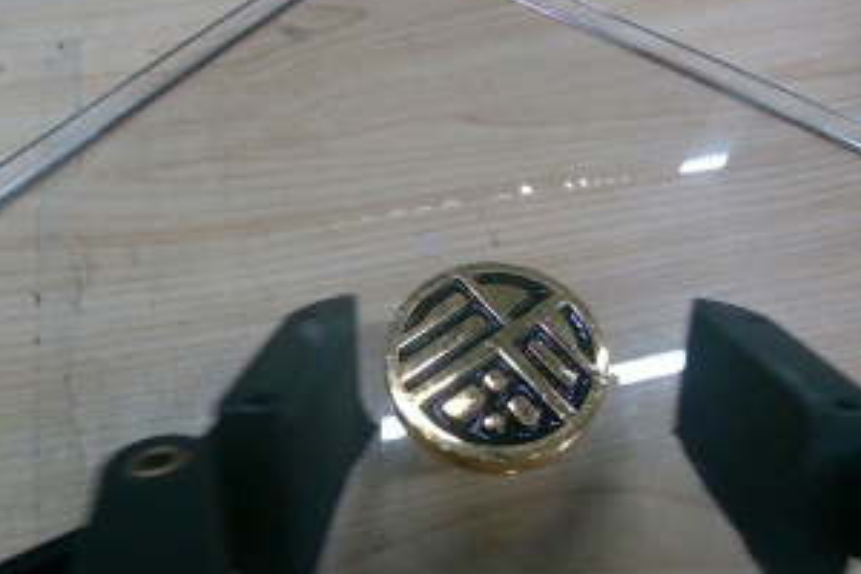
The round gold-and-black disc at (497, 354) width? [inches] 1.2in
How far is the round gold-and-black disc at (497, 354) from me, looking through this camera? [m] 0.091m
